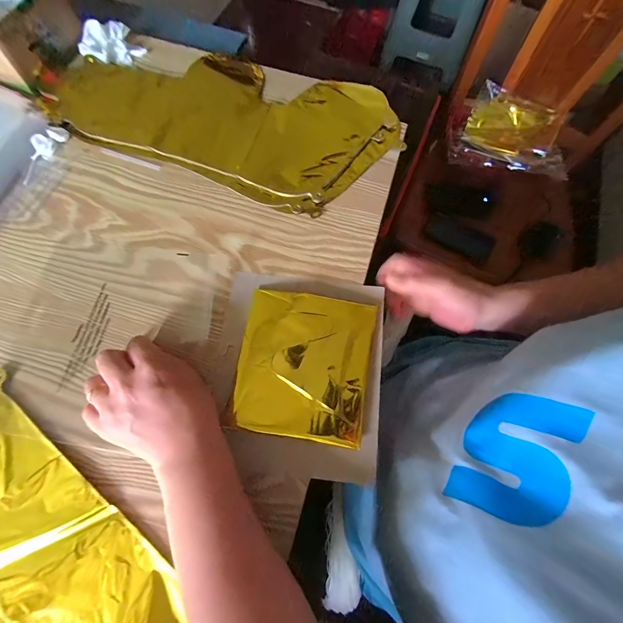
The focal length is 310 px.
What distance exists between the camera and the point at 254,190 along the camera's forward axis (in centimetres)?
37.5

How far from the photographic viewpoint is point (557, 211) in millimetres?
757

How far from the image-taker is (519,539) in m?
0.156

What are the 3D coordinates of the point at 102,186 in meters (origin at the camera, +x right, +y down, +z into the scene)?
(-0.253, -0.151, 0.378)

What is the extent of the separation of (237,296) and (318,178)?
17.4 centimetres

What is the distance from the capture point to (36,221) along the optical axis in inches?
14.15

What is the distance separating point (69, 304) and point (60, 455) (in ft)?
0.484

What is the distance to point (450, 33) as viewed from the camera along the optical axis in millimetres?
1626

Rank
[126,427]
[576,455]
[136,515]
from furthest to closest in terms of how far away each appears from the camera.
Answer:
[136,515] → [126,427] → [576,455]

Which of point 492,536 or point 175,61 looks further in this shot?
point 175,61

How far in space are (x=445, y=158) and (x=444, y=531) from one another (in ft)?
2.628

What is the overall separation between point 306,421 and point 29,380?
0.270 m

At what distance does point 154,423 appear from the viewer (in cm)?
23.9

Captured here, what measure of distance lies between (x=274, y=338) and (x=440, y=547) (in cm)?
20.2

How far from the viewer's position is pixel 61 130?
39.4 cm

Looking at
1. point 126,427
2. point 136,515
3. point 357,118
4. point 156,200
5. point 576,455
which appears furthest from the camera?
point 357,118

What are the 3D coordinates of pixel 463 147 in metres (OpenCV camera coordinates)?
(0.360, -0.389, 0.739)

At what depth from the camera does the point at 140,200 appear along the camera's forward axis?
37.2 cm

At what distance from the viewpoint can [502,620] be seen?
0.480 feet

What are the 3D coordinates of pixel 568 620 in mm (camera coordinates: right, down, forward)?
(105, 127, 128)

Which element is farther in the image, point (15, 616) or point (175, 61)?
point (175, 61)

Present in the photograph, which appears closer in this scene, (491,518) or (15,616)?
(491,518)

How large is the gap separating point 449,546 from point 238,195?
37.6 centimetres
